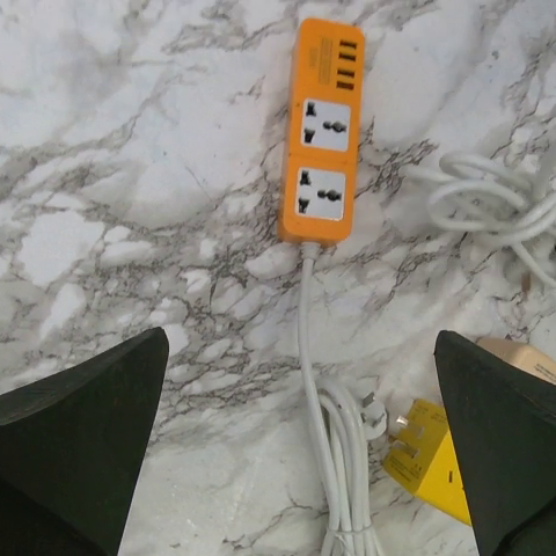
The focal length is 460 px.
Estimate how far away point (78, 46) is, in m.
0.314
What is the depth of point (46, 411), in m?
0.084
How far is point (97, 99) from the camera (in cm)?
31.5
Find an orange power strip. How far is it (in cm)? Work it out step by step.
Position in the image: (321, 155)
Edges: (314, 241), (332, 22)
Size in the image = √((332 - 314)² + (241 - 22)²) = 220 px
Real size ≈ 16.0 cm
Distance = focal length · real size / size in the image = 460 · 16.0 / 220 = 33.5 cm
